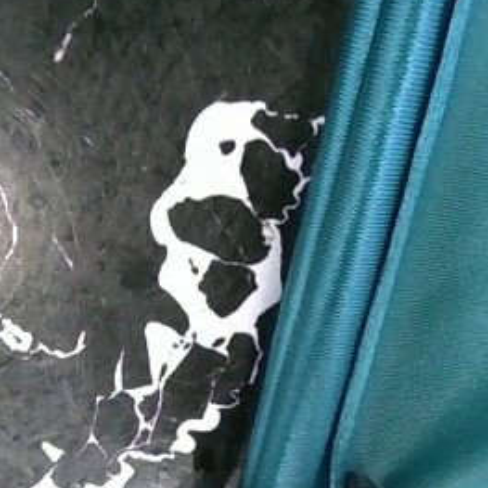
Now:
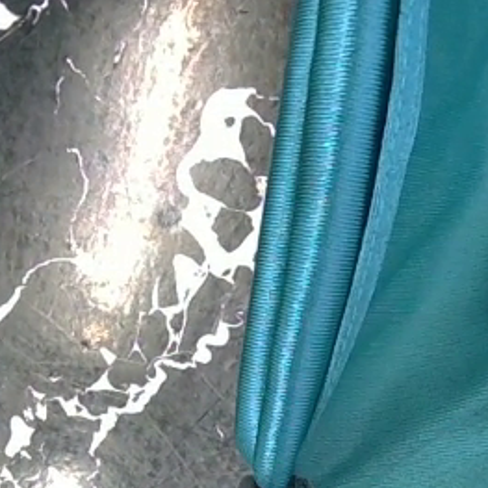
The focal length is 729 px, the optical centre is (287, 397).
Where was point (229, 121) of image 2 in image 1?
[226, 146]
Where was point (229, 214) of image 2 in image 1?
[223, 269]
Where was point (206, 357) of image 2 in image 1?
[189, 445]
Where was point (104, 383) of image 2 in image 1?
[48, 484]
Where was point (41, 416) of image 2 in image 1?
out of view
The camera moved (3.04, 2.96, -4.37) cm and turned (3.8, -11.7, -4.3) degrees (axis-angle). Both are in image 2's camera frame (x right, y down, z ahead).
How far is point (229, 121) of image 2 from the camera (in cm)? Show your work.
Same point in image 1: (226, 146)
Lens distortion: small
Corrected for the turn = (226, 146) rotated by (-3.8, 11.7, 4.3) degrees = (392, 199)
Parallax in x = 392 - 229 = 163 px
Pixels from centre = 392 - 287 = 105 px
Depth = (focal length · move right - pixels from centre · move ahead) / parallax = (729 · 3.04 - 105 · (-4.37)) / 163 = (2216.16 - (-458.85)) / 163 = 2675.01 / 163 = 16.4 cm
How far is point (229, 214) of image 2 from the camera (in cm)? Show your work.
Same point in image 1: (223, 269)
Lens distortion: small
Corrected for the turn = (223, 269) rotated by (-3.8, 11.7, 4.3) degrees = (380, 319)
Parallax in x = 380 - 229 = 151 px
Pixels from centre = 380 - 287 = 93 px
Depth = (focal length · move right - pixels from centre · move ahead) / parallax = (729 · 3.04 - 93 · (-4.37)) / 151 = (2216.16 - (-406.41)) / 151 = 2622.57 / 151 = 17.4 cm
